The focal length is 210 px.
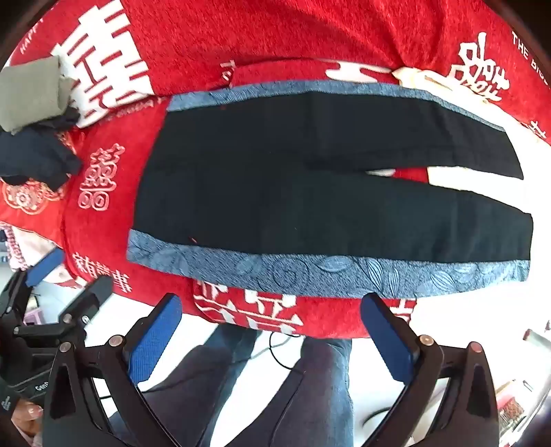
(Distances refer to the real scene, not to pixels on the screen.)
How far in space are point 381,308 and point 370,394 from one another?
1.104 metres

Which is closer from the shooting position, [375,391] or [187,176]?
[187,176]

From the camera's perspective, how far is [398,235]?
0.814 feet

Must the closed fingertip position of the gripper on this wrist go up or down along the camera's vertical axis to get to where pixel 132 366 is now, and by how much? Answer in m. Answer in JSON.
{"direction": "down", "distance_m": 0.019}

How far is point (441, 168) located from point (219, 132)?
36.8cm

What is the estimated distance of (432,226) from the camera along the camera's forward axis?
0.236 metres

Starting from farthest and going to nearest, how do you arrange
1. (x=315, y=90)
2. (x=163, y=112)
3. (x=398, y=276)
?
(x=163, y=112) > (x=315, y=90) > (x=398, y=276)

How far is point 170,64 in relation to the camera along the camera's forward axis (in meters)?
0.309

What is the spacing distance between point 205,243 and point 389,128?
33.6 cm

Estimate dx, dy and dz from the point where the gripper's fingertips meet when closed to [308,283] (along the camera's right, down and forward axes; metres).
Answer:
(0.048, 0.030, 0.144)

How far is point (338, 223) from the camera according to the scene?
0.269 m

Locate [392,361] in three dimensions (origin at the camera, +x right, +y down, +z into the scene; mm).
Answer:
(54, 57, 70)

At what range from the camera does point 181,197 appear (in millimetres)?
321

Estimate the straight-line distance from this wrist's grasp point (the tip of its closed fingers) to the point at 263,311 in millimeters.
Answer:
199

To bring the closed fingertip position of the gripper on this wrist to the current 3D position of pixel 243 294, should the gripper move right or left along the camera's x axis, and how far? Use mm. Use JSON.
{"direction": "left", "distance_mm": 42}

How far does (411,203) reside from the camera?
246 millimetres

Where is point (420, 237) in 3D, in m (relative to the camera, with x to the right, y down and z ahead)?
(0.206, 0.005, 0.240)

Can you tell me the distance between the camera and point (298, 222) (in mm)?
278

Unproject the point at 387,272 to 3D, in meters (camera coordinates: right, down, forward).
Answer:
(0.156, 0.053, 0.250)

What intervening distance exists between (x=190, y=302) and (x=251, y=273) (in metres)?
0.153

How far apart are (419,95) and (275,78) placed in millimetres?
276

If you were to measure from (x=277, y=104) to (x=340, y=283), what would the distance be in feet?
0.991

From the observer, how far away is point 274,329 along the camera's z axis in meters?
0.322

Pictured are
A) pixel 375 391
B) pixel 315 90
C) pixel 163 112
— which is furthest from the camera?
pixel 375 391

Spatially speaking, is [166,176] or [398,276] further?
[166,176]

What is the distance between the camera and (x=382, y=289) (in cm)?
25.2

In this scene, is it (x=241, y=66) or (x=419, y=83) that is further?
(x=241, y=66)
